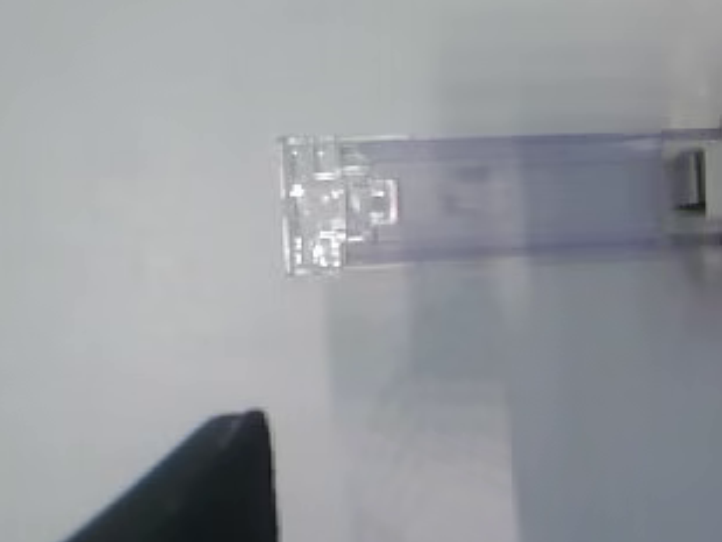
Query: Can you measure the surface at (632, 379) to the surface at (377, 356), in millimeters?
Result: 72 millimeters.
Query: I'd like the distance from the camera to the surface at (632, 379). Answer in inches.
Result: 12.6 inches.
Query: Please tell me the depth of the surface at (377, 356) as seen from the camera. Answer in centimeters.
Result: 32.2 centimeters.
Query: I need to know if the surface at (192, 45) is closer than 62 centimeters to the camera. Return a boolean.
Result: True
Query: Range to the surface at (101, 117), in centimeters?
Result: 32.0 centimeters.
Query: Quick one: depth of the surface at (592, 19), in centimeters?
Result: 31.5 centimeters.
